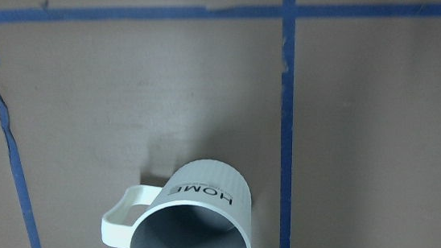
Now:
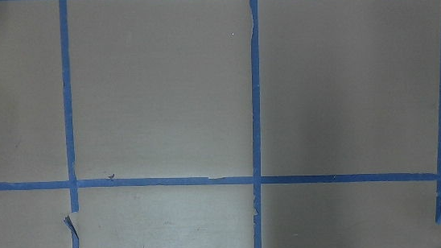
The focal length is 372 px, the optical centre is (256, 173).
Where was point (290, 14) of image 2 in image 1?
out of view
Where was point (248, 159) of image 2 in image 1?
out of view
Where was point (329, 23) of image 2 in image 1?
out of view
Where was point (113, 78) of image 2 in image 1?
out of view
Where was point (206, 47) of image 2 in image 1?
out of view
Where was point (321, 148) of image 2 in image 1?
out of view
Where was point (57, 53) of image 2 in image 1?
out of view
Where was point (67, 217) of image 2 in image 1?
out of view
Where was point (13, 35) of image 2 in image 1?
out of view
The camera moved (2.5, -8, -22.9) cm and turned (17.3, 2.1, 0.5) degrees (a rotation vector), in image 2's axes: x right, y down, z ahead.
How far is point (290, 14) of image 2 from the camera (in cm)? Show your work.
Same point in image 1: out of view, so can't triangulate
Depth by eye ≈ 47.2 cm
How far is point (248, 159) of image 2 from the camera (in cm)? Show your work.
Same point in image 1: out of view, so can't triangulate
Depth by eye ≈ 48.8 cm
